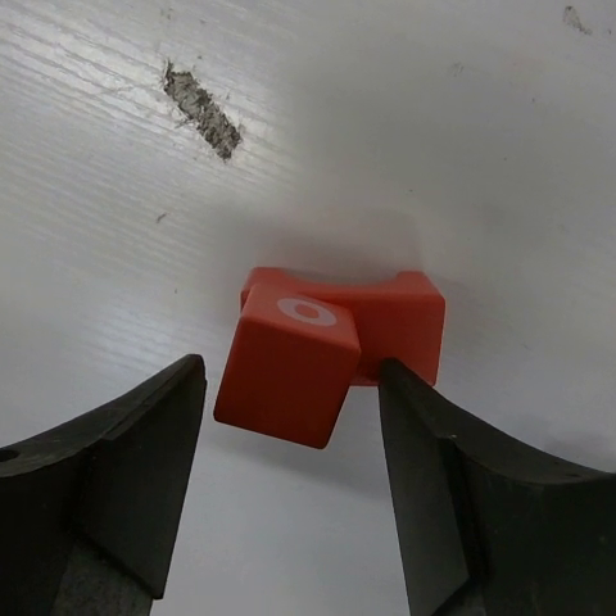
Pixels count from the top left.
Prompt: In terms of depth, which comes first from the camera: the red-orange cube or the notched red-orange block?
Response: Closer: the red-orange cube

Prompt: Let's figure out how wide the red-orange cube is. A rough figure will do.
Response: The red-orange cube: about 29 millimetres.

